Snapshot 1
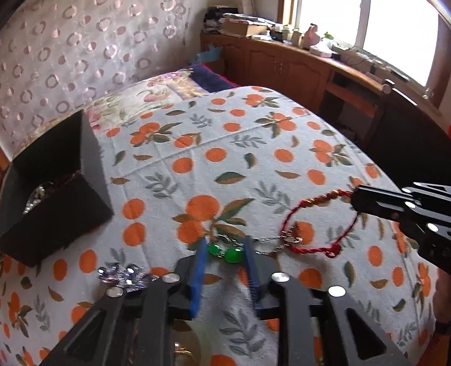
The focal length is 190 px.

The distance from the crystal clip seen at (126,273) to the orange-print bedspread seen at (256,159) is 16 centimetres.
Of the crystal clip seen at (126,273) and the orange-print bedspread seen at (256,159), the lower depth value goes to the crystal clip.
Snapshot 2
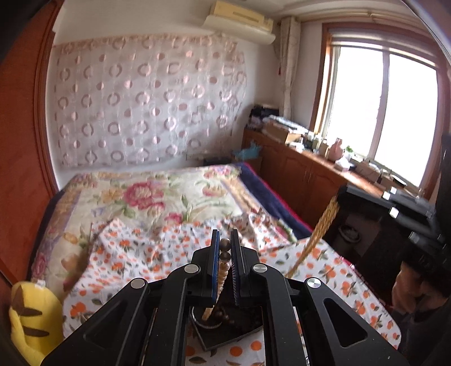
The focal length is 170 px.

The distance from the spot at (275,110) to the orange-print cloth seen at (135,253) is 210 centimetres.
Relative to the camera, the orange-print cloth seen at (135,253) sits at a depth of 59 centimetres.
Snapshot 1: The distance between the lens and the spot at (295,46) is 114 centimetres.
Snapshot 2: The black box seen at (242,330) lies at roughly 22 centimetres from the camera.
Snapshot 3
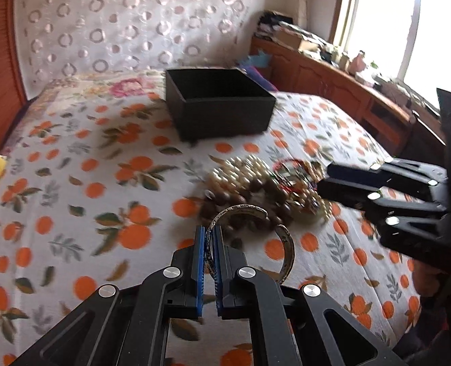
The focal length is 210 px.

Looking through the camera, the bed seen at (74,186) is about 18 centimetres away.
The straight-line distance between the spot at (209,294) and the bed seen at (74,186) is 17 centimetres.
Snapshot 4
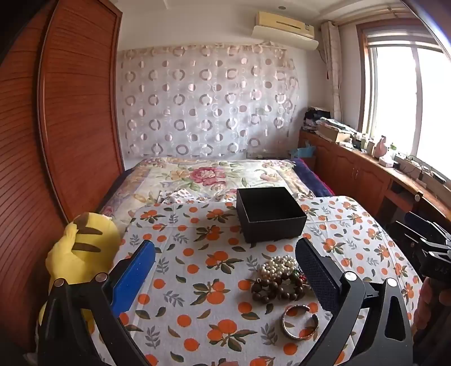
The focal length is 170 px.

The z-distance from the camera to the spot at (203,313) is 21 centimetres.
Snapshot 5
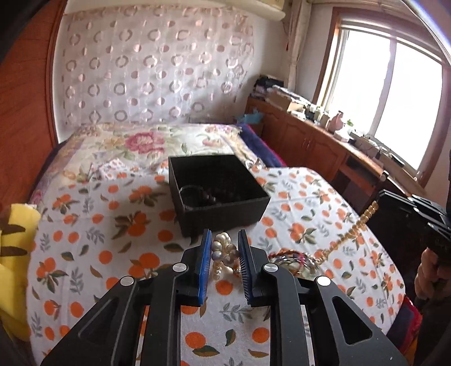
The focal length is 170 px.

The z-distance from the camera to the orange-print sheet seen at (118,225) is 22 centimetres.
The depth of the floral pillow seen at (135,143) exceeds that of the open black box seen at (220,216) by 73 centimetres.
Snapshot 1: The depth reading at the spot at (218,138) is 21 centimetres.
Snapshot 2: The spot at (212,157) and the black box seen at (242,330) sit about 208 centimetres from each other.
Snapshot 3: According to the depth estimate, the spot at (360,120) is 114 centimetres from the camera.
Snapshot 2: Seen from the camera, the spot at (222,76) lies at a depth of 169 centimetres.
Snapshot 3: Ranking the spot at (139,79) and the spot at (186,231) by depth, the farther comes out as the spot at (139,79).
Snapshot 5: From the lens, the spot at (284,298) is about 6 centimetres away.
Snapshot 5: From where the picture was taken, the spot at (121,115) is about 159 centimetres away.
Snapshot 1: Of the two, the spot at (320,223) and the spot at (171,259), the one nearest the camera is the spot at (171,259).
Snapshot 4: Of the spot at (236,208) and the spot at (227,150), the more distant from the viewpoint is the spot at (227,150).
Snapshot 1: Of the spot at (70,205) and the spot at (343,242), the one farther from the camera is the spot at (343,242).
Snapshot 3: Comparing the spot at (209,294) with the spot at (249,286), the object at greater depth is the spot at (209,294).
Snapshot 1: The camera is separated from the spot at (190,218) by 14 centimetres.
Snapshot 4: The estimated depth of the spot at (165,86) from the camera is 171 centimetres.
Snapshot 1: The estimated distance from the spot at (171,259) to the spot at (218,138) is 14 centimetres.
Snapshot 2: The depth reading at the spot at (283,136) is 165 centimetres.
